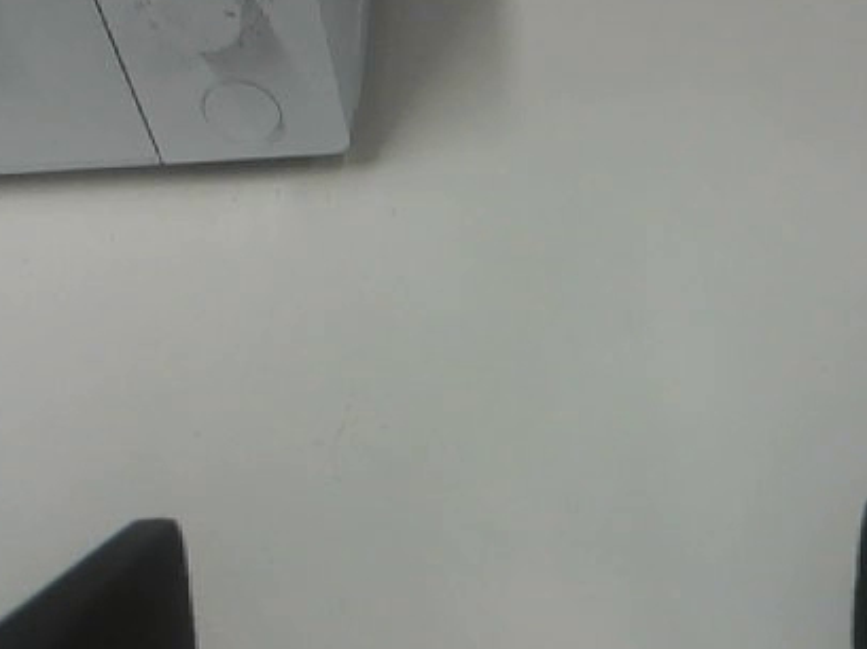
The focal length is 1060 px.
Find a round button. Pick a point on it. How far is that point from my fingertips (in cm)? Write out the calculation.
Where the fingertips would meet: pixel (512, 579), depth ≈ 12.0 cm
Round button: pixel (240, 109), depth ≈ 49.7 cm
Ahead = object depth − fingertip depth = 49.7 − 12.0 = 37.7 cm
Right of the fingertips ≈ -12.7 cm
Down from the fingertips ≈ -12.2 cm
Distance = √(ahead² + right² + down²) = √(37.7² + (-12.7)² + (-12.2)²) = 41.6 cm
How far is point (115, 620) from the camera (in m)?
0.10
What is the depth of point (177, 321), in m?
0.47
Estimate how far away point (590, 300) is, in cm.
46.8
